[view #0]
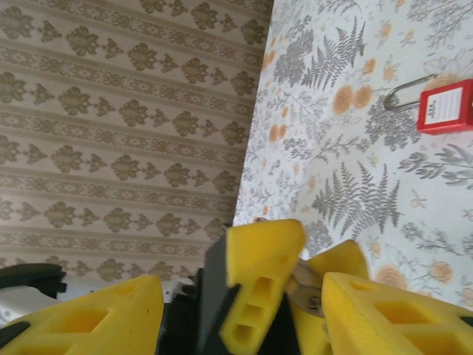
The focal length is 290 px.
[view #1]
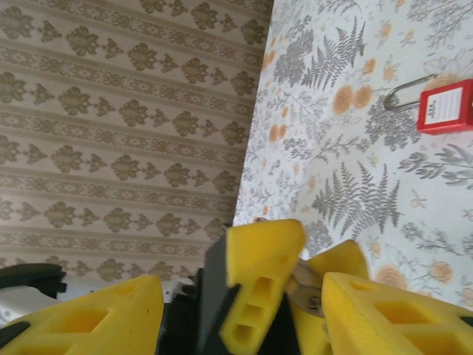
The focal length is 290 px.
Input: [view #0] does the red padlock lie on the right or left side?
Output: right
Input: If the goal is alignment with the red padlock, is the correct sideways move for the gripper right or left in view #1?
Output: right
